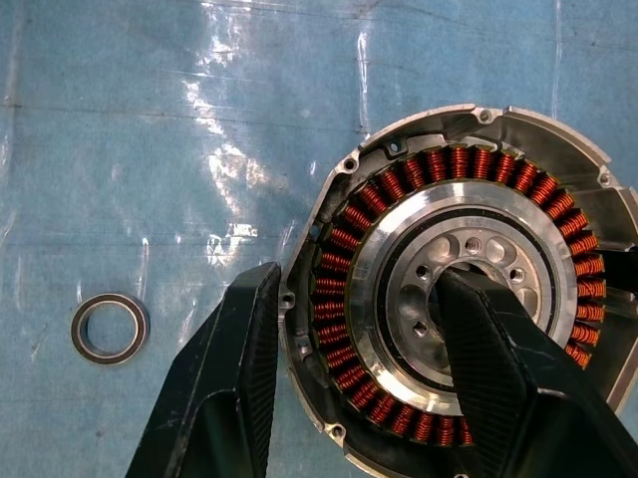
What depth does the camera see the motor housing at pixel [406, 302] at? 10.0 centimeters
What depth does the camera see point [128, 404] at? 11.1 centimeters
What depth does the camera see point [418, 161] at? 10.0 centimeters
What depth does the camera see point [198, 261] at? 11.5 centimeters
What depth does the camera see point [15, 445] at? 10.8 centimeters
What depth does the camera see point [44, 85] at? 10.8 centimeters
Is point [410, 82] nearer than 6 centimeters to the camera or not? no
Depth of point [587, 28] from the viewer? 13.8 centimeters
